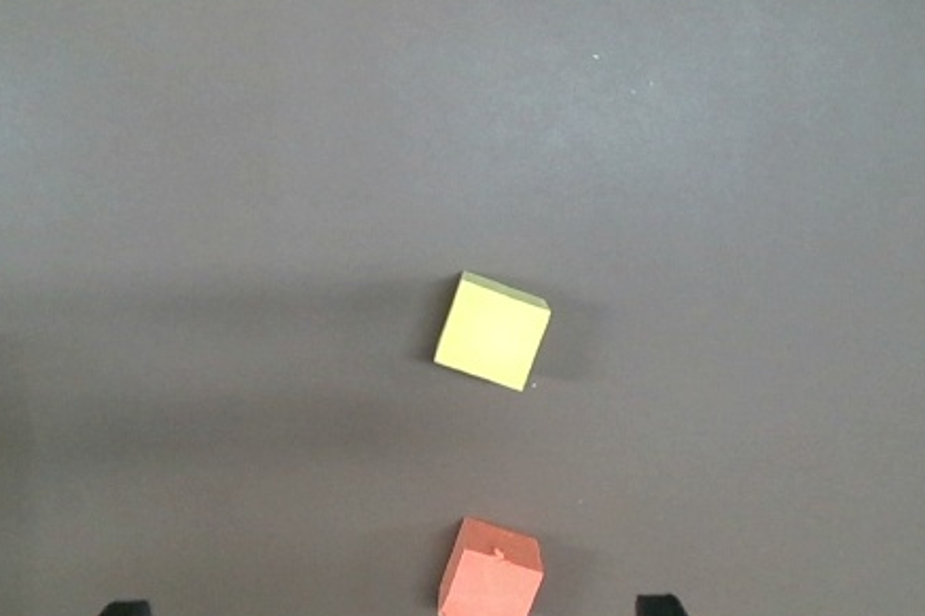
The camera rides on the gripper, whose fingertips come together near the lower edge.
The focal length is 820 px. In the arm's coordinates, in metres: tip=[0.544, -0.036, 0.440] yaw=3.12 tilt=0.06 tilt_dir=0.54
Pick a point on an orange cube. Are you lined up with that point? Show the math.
Orange cube: at (492, 581)
Where the gripper would land: (458, 315)
Error right in the picture ≈ 0.022 m
Error up in the picture ≈ -0.188 m
Picture right, in the arm's axes = (cos(yaw), sin(yaw)) = (cos(3.12), sin(3.12)) = (-1.000, 0.022)
Picture up, in the arm's axes = (-sin(yaw), cos(yaw)) = (-0.022, -1.000)
Move = error right × picture right + error up × picture up = 0.022 × (-1.000, 0.022) + (-0.188) × (-0.022, -1.000) = (-0.018, 0.188) m
Goal = tip + move = (0.544, -0.036) + (-0.018, 0.188) = (0.526, 0.152) m
Distance to move = √((-0.018)² + 0.188²) = 0.189 m
Lined up (within 0.02 m)? 0.189 ≥ 0.02, so no
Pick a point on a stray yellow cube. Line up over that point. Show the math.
Stray yellow cube: at (496, 322)
Where the gripper would land: (458, 315)
Error right in the picture ≈ 0.025 m
Error up in the picture ≈ -0.004 m
Picture right, in the arm's axes = (cos(yaw), sin(yaw)) = (cos(3.12), sin(3.12)) = (-1.000, 0.022)
Picture up, in the arm's axes = (-sin(yaw), cos(yaw)) = (-0.022, -1.000)
Move = error right × picture right + error up × picture up = 0.025 × (-1.000, 0.022) + (-0.004) × (-0.022, -1.000) = (-0.025, 0.005) m
Goal = tip + move = (0.544, -0.036) + (-0.025, 0.005) = (0.519, -0.031) m
Distance to move = √((-0.025)² + 0.005²) = 0.025 m
Lined up before the move (within 0.02 m)? 0.025 ≥ 0.02, so no
